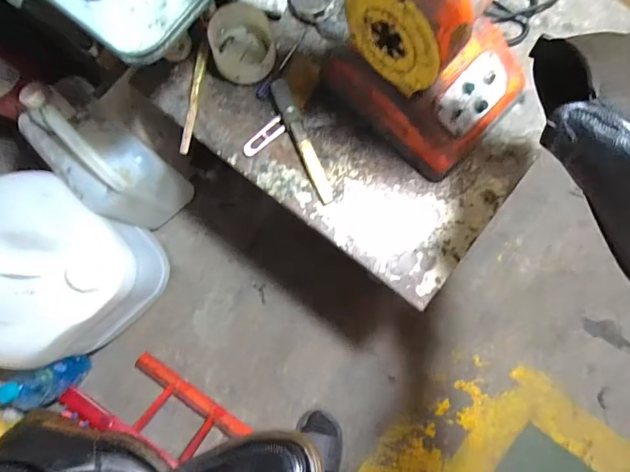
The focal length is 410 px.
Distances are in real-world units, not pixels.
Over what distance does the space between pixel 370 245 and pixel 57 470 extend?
523 millimetres

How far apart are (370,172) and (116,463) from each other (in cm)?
55.0

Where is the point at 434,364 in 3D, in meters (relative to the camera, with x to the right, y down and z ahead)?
(0.273, 0.293, 0.932)

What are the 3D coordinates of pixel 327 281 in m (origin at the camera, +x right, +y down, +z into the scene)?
(0.030, 0.106, 0.946)

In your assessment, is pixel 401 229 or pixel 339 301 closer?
pixel 401 229

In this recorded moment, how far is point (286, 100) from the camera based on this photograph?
0.587 meters

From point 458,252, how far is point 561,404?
23.94 inches

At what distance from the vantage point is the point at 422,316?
93.1 cm

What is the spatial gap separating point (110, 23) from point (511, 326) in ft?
3.156

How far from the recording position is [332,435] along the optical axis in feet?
2.903

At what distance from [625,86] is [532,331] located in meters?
0.772

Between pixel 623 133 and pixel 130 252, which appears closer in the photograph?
pixel 623 133

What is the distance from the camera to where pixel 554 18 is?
621 mm

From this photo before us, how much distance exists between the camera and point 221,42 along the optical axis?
0.600 meters

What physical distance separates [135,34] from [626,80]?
444 millimetres

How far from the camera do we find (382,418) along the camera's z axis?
92.7 cm

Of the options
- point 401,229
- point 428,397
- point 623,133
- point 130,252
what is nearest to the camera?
point 623,133

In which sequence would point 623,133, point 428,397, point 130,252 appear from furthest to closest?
1. point 428,397
2. point 130,252
3. point 623,133

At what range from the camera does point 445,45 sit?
407mm

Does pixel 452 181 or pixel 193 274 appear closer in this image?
pixel 452 181

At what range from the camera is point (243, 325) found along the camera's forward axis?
943 mm

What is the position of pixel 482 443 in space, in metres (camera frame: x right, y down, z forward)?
(0.379, 0.470, 0.925)

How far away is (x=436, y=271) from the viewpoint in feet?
1.908
